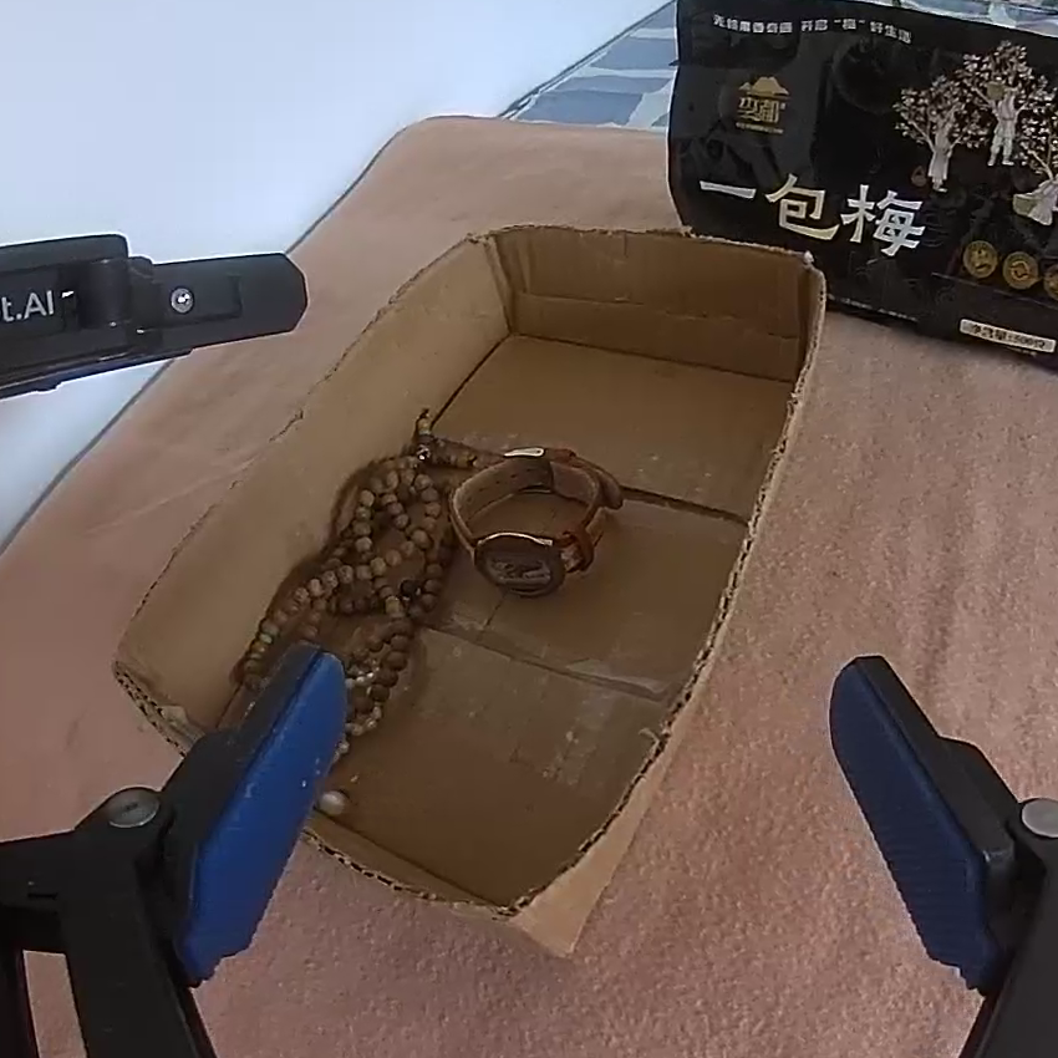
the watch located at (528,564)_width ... 5.9 centimeters.
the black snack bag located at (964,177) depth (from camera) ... 29.3 centimeters.
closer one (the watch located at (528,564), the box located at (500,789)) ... The box.
